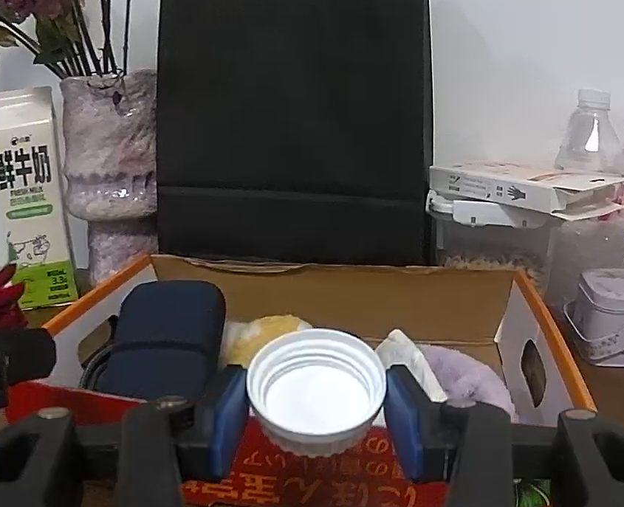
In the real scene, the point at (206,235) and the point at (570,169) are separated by 342 millimetres, point to point.
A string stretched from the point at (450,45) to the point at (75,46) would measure 377 millimetres.
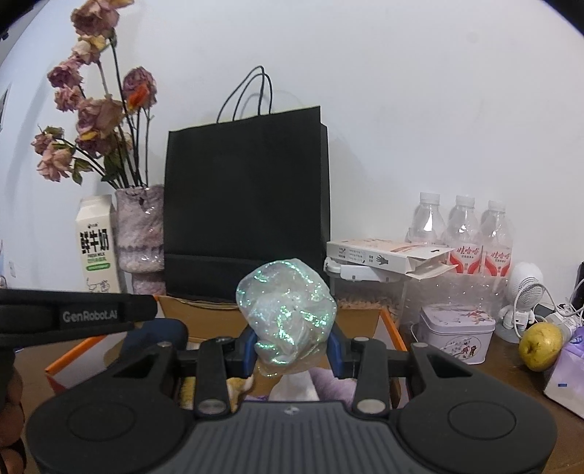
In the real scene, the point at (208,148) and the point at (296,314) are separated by 326 millimetres, point to point.
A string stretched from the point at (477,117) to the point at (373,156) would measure 211 millimetres.
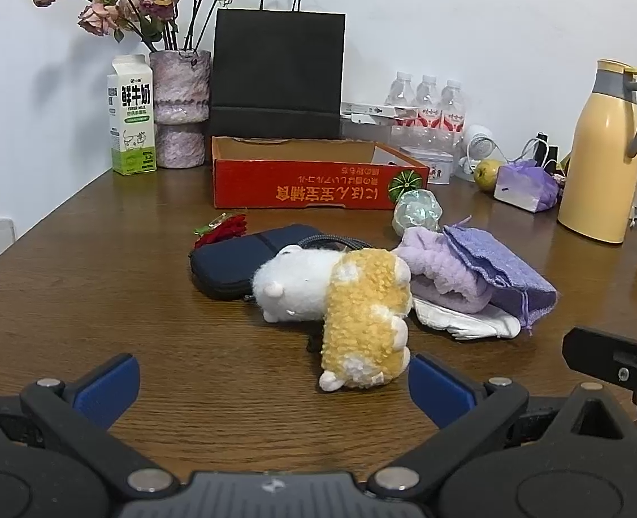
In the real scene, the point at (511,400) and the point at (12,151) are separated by 1140 millimetres, point to point.
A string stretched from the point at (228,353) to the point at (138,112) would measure 605 millimetres.
